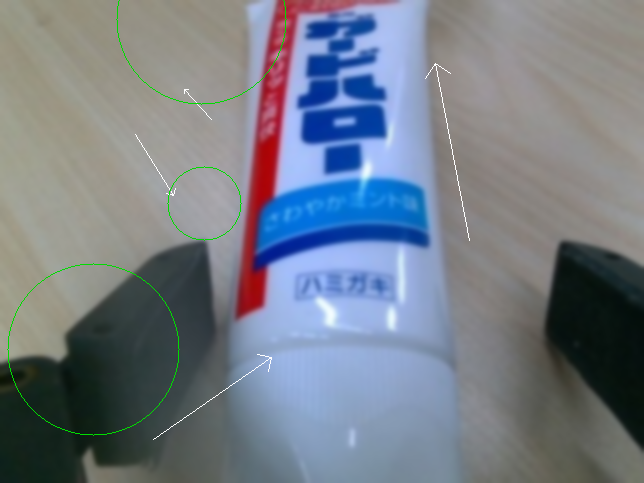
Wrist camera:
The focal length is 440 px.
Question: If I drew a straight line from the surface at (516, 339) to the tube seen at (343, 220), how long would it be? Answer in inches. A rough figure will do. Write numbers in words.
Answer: Two inches

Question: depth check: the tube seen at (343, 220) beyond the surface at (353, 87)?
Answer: No

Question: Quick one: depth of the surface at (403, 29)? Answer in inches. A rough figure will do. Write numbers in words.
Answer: Five inches

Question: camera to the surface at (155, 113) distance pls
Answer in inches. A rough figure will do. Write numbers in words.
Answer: Five inches

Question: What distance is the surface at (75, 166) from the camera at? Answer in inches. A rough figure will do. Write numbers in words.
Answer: Five inches

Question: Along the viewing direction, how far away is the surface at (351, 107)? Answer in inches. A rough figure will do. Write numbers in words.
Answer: Four inches

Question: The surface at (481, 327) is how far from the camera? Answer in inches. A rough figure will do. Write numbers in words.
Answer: Four inches

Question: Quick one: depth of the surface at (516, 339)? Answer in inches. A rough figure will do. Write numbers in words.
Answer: Four inches

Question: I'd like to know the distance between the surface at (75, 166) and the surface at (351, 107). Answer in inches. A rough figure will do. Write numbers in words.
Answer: Three inches

